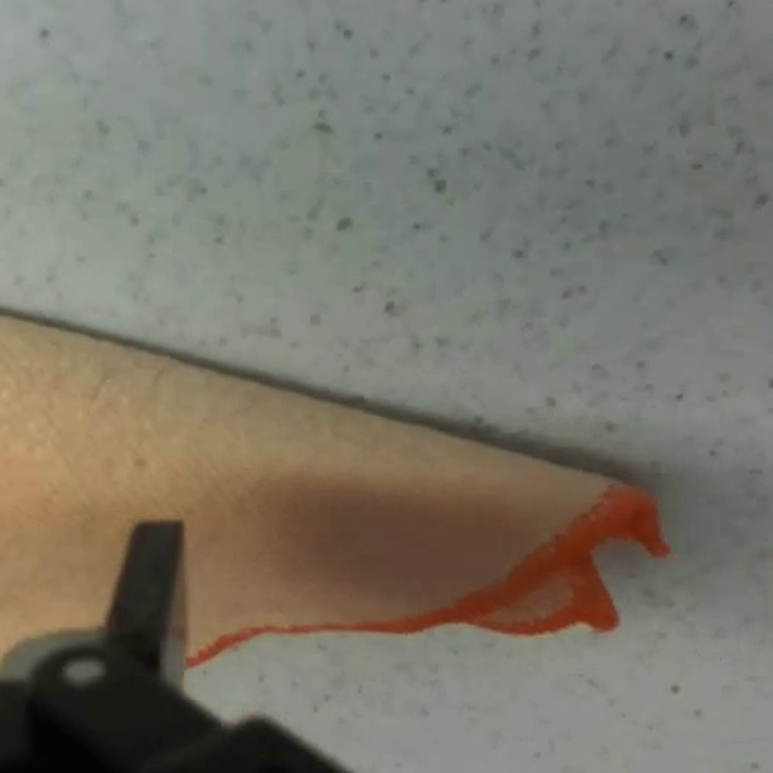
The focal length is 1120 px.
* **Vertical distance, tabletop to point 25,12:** 0 cm.
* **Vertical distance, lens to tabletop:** 18 cm.
